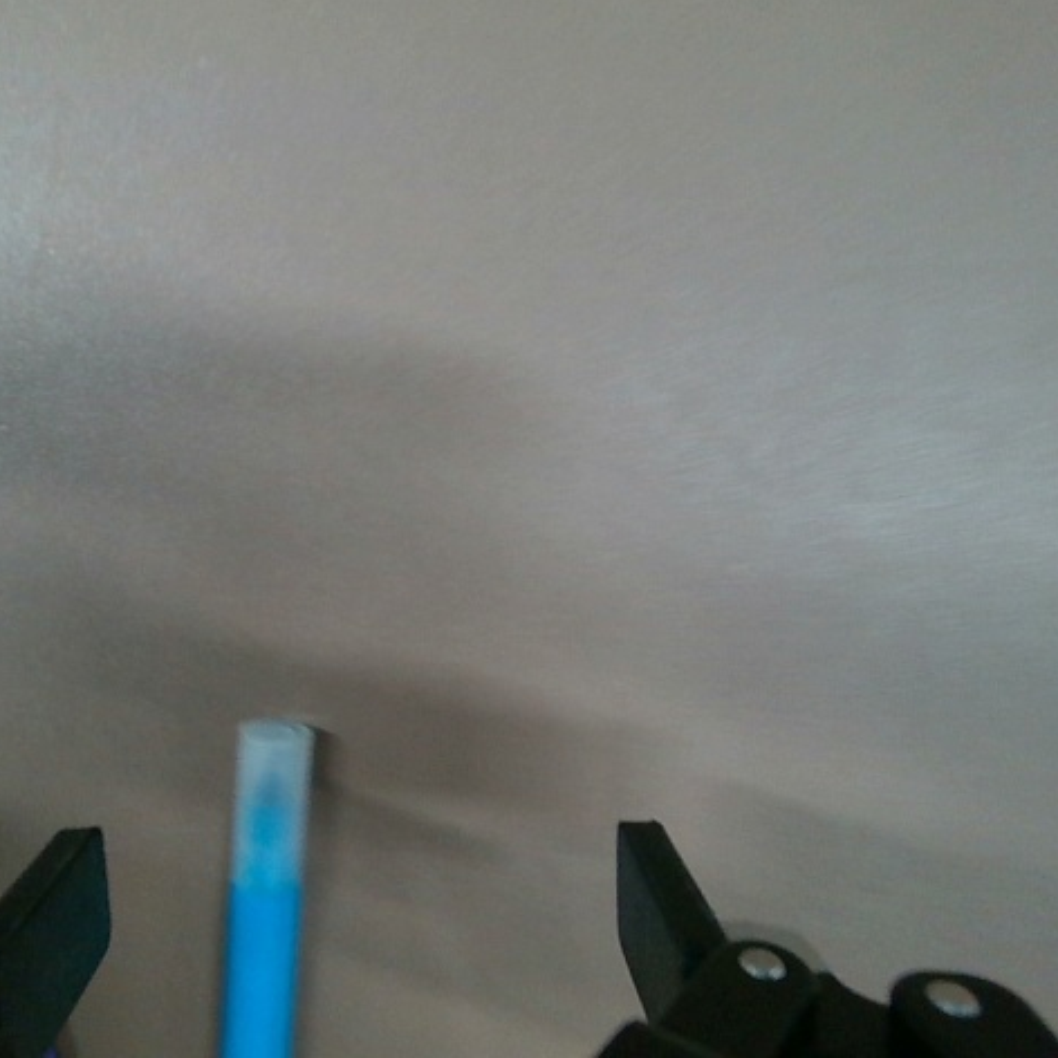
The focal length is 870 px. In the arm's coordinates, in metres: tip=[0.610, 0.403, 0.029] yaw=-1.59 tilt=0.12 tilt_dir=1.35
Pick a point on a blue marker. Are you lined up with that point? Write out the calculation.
Blue marker: pixel (272, 760)
Where the gripper would land: (386, 779)
Error right in the image ≈ -0.024 m
Error up in the image ≈ 0.006 m
Image right, in the arm's axes = (cos(yaw), sin(yaw)) = (cos(-1.59), sin(-1.59)) = (-0.019, -1.000)
Image up, in the arm's axes = (-sin(yaw), cos(yaw)) = (1.000, -0.019)
Move = error right × image right + error up × image up = -0.024 × (-0.019, -1.000) + 0.006 × (1.000, -0.019) = (0.006, 0.024) m
New position = tip + move = (0.610, 0.403) + (0.006, 0.024) = (0.616, 0.427) m
Distance to move = √(0.006² + 0.024²) = 0.025 m
Lined up (within 0.02 m)? 0.025 ≥ 0.02, so no
